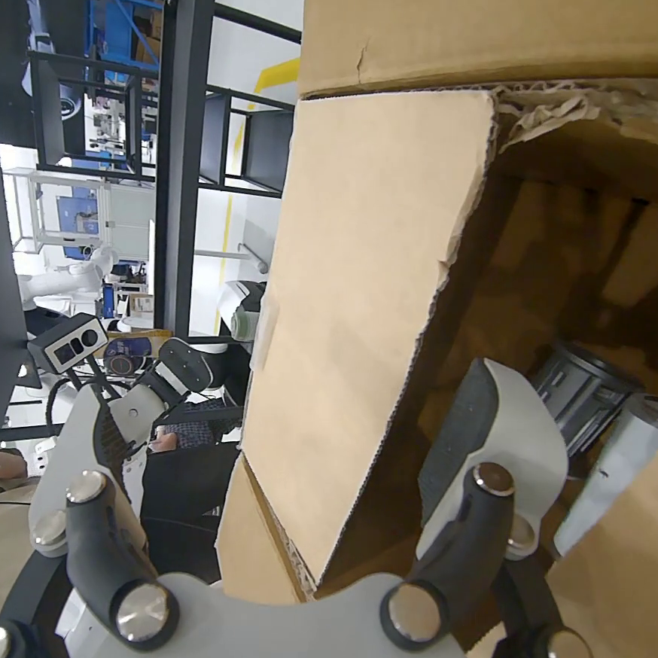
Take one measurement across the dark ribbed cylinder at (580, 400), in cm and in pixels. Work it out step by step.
True size ≈ 4.0 cm
Endpoints: (542, 366), (608, 424)
Size in the image = √((608 - 542)² + (424 - 366)²) = 88 px
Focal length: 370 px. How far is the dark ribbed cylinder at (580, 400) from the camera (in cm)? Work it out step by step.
Depth = focal length × true size / size in the image = 370 × 4.0 / 88 = 16.8 cm
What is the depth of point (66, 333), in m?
0.346
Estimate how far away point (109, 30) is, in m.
2.182
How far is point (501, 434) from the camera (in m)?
0.077
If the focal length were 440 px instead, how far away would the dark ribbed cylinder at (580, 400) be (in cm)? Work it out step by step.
Depth = focal length × true size / size in the image = 440 × 4.0 / 88 = 20.0 cm
